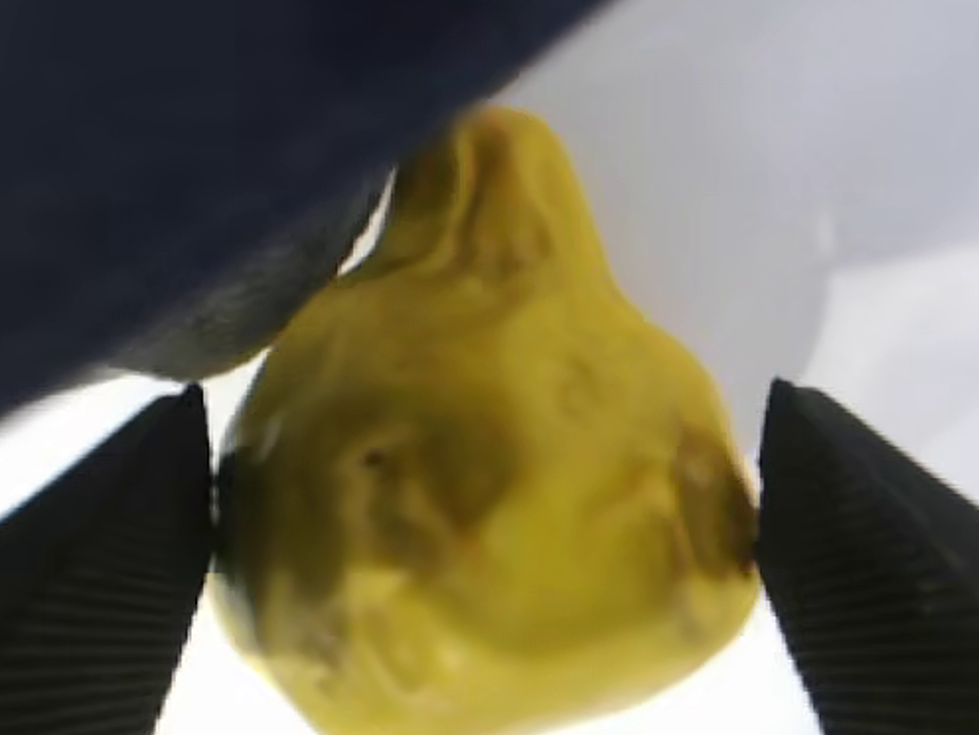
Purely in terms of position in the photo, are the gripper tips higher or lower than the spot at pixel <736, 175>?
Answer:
lower
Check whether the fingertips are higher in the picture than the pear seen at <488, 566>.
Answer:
yes
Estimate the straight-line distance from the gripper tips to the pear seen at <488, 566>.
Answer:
0.018 meters
